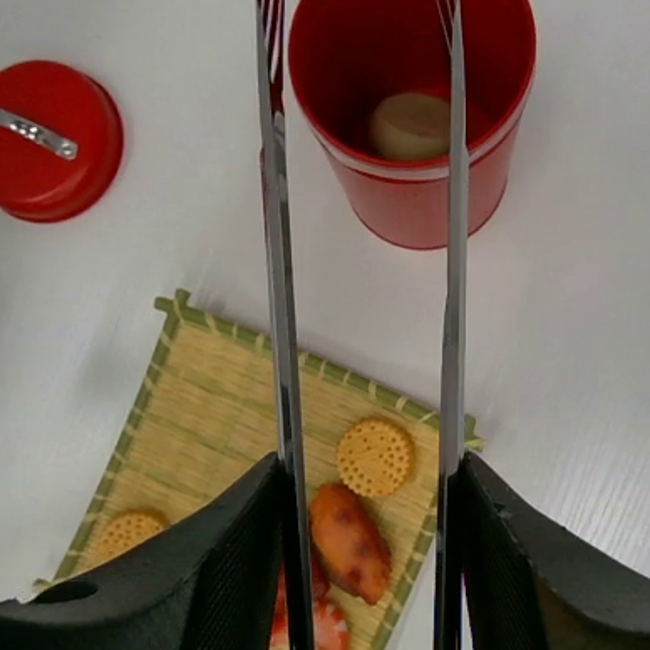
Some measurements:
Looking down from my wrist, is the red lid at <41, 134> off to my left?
Yes.
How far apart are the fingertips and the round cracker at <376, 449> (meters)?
Around 0.252 m to the round cracker at <376, 449>.
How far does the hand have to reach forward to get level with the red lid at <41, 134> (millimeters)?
The red lid at <41, 134> is 305 mm ahead.
